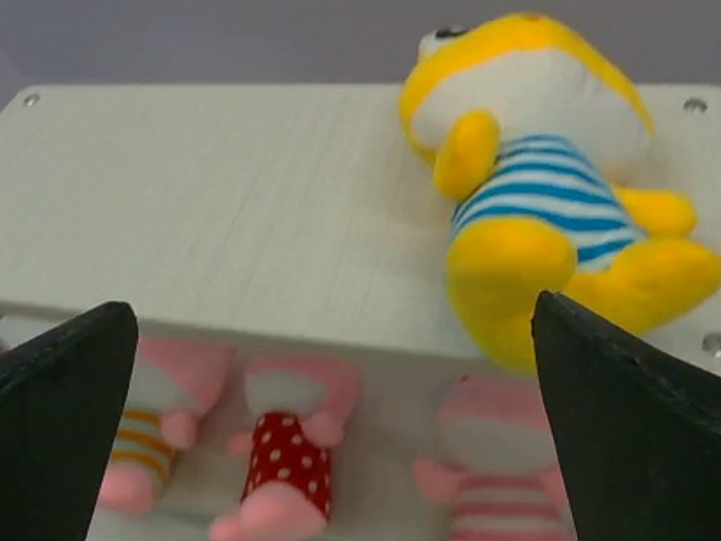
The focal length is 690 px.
Checking: how far is the spot at (202, 39) from my camera right now?
A) 30.6 cm B) 64.8 cm
Answer: B)
Estimate how far from the lens the spot at (300, 452) is.
A) 52.1 cm B) 109.5 cm C) 24.7 cm D) 11.8 cm
Answer: A)
Estimate the camera's range to the spot at (69, 415).
A) 11.5 cm B) 5.4 cm
Answer: A)
Which of the two, the spot at (478, 284) or the spot at (574, 93), is further from the camera?
A) the spot at (478, 284) B) the spot at (574, 93)
Answer: B)
How far is the spot at (713, 238) from where the picture was taken?
A) 31.8 cm B) 20.2 cm
Answer: A)
What depth does the camera see the spot at (319, 116) at?
A) 42.8 cm B) 23.2 cm C) 12.5 cm D) 79.1 cm
Answer: A)
